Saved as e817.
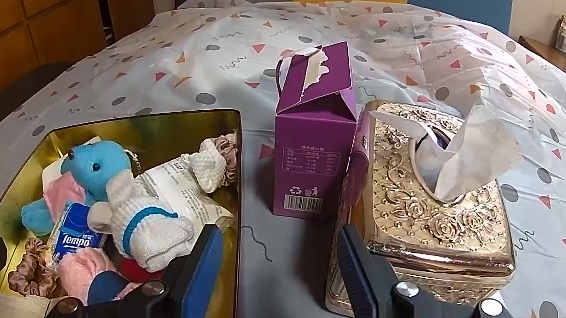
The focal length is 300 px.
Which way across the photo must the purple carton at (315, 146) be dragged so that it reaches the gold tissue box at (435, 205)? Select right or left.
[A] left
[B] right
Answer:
[B]
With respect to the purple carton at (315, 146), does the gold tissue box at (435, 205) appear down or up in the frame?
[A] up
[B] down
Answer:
[B]
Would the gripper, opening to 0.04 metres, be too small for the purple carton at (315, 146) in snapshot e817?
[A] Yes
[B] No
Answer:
[A]
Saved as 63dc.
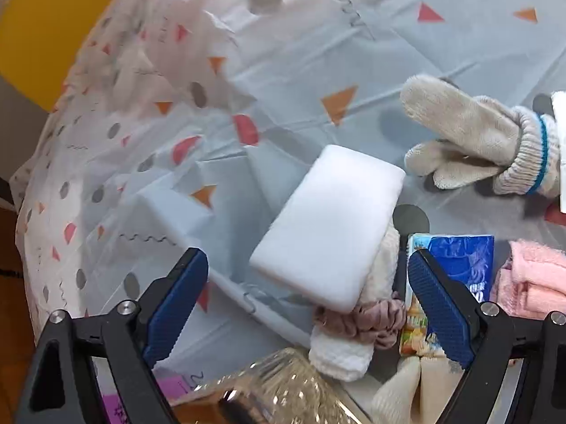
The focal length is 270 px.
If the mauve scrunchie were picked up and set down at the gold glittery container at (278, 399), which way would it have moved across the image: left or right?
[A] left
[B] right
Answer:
[A]
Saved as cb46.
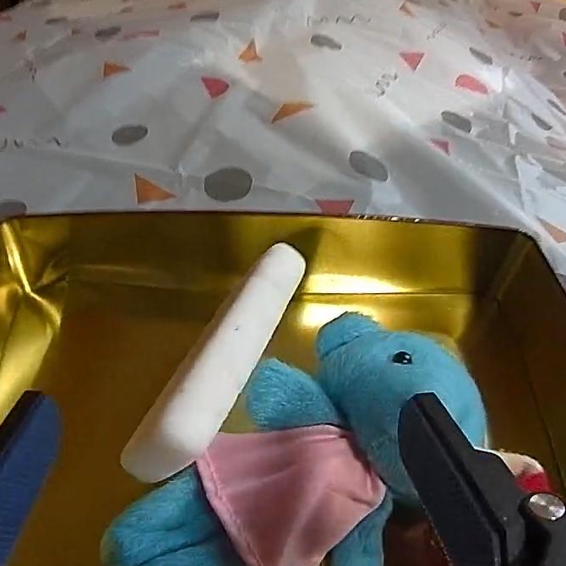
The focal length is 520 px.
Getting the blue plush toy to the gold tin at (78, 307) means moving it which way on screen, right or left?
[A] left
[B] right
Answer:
[A]
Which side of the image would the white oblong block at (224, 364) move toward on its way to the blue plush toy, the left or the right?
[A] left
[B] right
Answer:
[B]
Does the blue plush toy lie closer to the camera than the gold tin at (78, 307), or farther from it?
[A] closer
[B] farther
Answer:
[A]
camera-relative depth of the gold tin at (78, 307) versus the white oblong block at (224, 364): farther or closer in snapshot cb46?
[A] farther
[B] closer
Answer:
[A]
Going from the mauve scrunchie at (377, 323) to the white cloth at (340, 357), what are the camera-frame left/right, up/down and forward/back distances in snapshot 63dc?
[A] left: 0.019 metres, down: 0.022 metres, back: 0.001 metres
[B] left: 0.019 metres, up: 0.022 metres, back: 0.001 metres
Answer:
[A]
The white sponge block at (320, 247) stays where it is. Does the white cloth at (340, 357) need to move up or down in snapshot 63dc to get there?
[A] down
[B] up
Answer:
[B]
